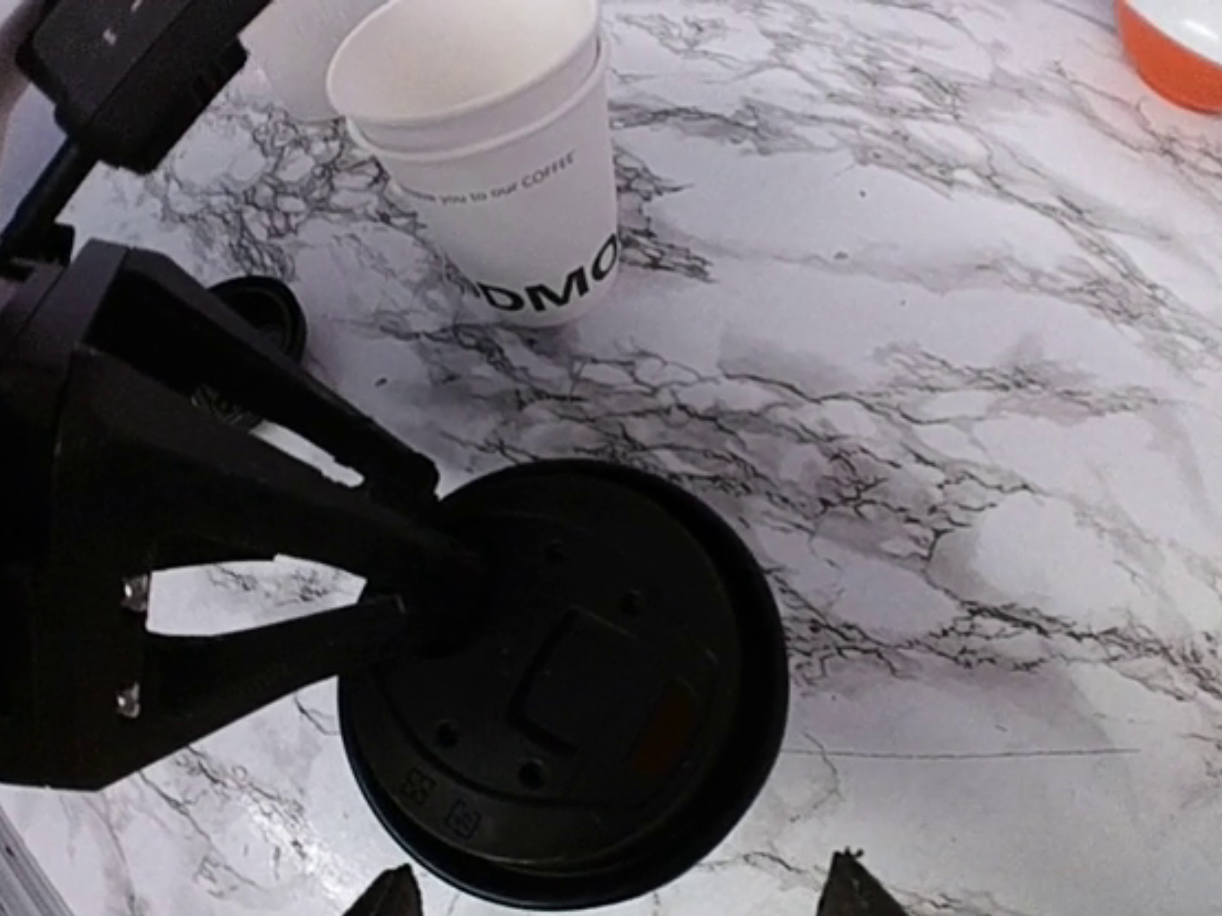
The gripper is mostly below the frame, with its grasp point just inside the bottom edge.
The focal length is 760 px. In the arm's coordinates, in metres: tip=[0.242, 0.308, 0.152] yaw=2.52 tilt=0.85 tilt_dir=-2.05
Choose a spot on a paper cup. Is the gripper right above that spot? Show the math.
Paper cup: at (514, 208)
Where the gripper would land: (644, 888)
Offset right in the picture ≈ -0.041 m
Offset up in the picture ≈ 0.192 m
Picture right, in the arm's axes = (cos(yaw), sin(yaw)) = (cos(2.52), sin(2.52)) = (-0.813, 0.582)
Picture up, in the arm's axes = (-sin(yaw), cos(yaw)) = (-0.582, -0.813)
Move = offset right × picture right + offset up × picture up = -0.041 × (-0.813, 0.582) + 0.192 × (-0.582, -0.813) = (-0.078, -0.180) m
Target = tip + move = (0.242, 0.308) + (-0.078, -0.180) = (0.164, 0.128) m
Length of the move = √((-0.078)² + (-0.180)²) = 0.196 m
Lined up (within 0.02 m)? 0.196 ≥ 0.02, so no
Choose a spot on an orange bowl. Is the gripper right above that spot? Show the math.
Orange bowl: at (1190, 71)
Where the gripper would land: (644, 888)
Offset right in the picture ≈ 0.290 m
Offset up in the picture ≈ 0.325 m
Picture right, in the arm's axes = (cos(yaw), sin(yaw)) = (cos(2.52), sin(2.52)) = (-0.813, 0.582)
Picture up, in the arm's axes = (-sin(yaw), cos(yaw)) = (-0.582, -0.813)
Move = offset right × picture right + offset up × picture up = 0.290 × (-0.813, 0.582) + 0.325 × (-0.582, -0.813) = (-0.425, -0.095) m
Target = tip + move = (0.242, 0.308) + (-0.425, -0.095) = (-0.183, 0.213) m
Length of the move = √((-0.425)² + (-0.095)²) = 0.435 m
Lined up (within 0.02 m)? 0.435 ≥ 0.02, so no
